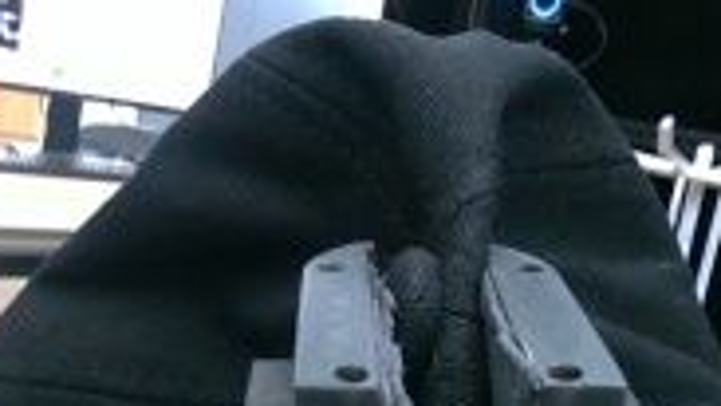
<question>What is the depth value of the bag located at (x=289, y=226)? Report lengths in inches. No need to be exact. Number only.</question>
<answer>6</answer>
<question>In this photo, does pixel (x=711, y=112) lie less than 40 inches from the point the shot was taken from? True or false?</question>
<answer>False</answer>
<question>Camera-to-pixel (x=92, y=301) range? Report lengths in inches. No need to be exact. Number only.</question>
<answer>6</answer>
<question>Is pixel (x=191, y=337) nearer the camera than pixel (x=29, y=179), or is it the reverse?</question>
<answer>pixel (x=191, y=337)</answer>
